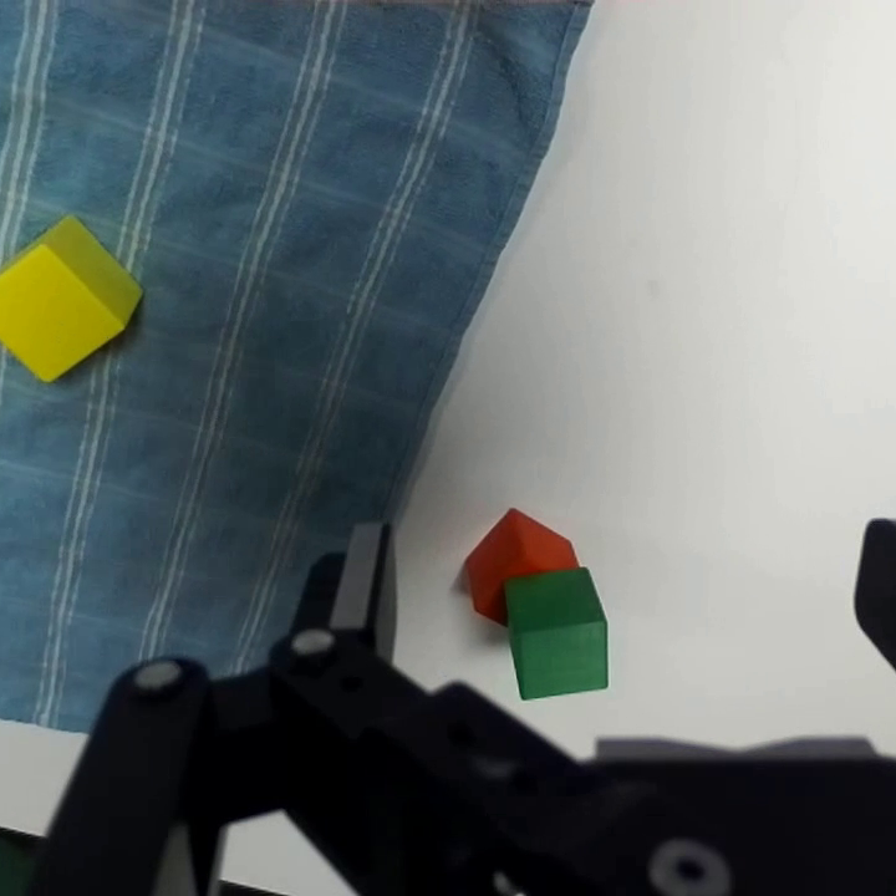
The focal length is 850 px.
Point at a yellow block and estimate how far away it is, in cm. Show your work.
Position in the image: (54, 306)
Edges: (7, 348), (111, 255)
Apparent size = √((111 − 7)² + (348 − 255)²) = 140 px
Real size ≈ 6.4 cm
Distance = focal length × real size / apparent size = 850 × 6.4 / 140 = 38.9 cm
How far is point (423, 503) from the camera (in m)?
0.520
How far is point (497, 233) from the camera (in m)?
0.434
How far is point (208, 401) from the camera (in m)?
0.463
